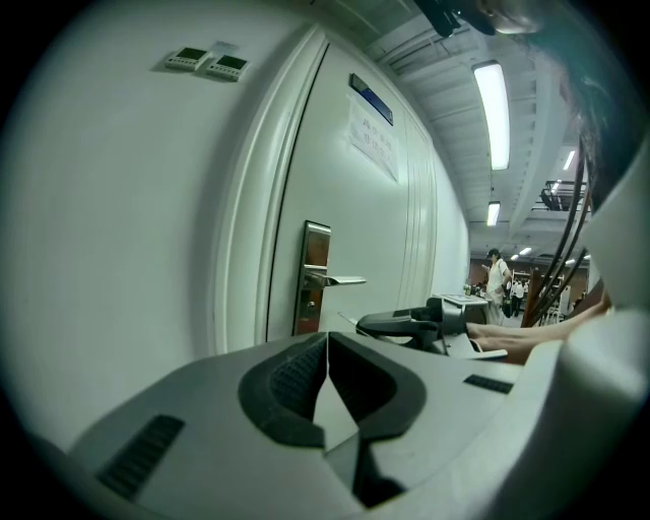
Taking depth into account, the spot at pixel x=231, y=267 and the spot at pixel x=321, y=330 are 276 millimeters apart.
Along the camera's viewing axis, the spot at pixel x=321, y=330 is 388 millimeters out.
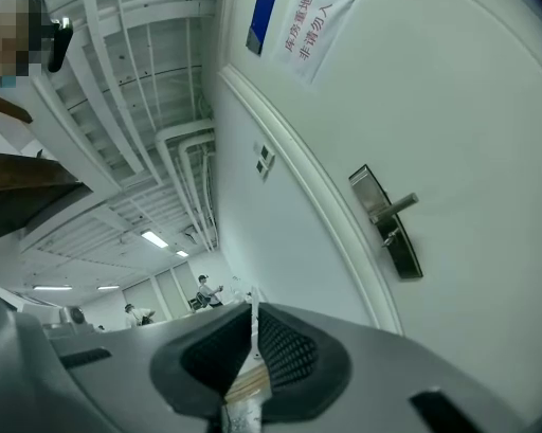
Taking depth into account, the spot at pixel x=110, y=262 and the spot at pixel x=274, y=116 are 3834 millimeters apart.
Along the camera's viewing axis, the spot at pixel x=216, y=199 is 2396 millimeters out.
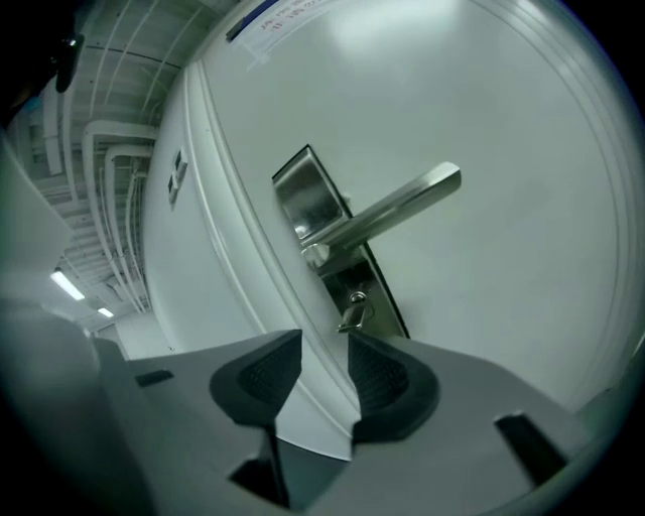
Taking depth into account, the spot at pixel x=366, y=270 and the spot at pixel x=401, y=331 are 88 millimeters apart.
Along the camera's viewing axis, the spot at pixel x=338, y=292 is 184 millimeters out.
